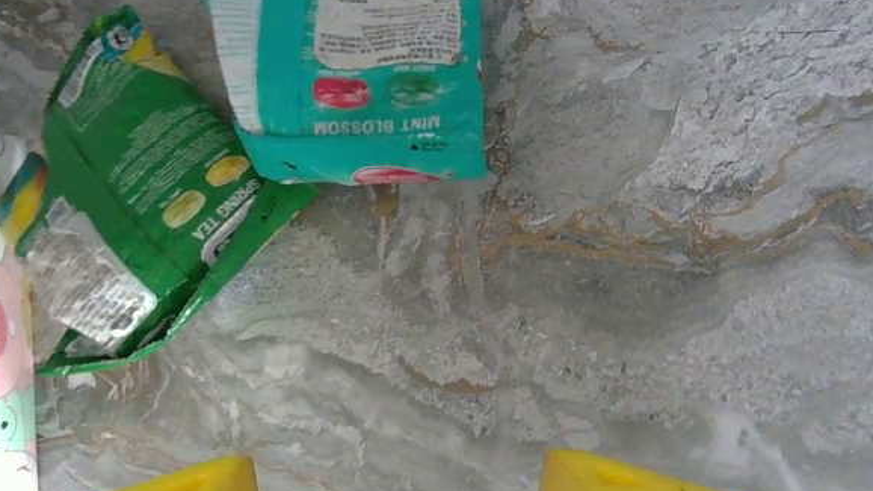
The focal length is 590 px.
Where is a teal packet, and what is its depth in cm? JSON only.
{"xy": [352, 30], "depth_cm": 19.8}
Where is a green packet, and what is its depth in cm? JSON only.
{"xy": [150, 197], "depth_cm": 23.8}
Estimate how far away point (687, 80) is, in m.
0.194
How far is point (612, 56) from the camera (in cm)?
20.4
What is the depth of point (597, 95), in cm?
20.6
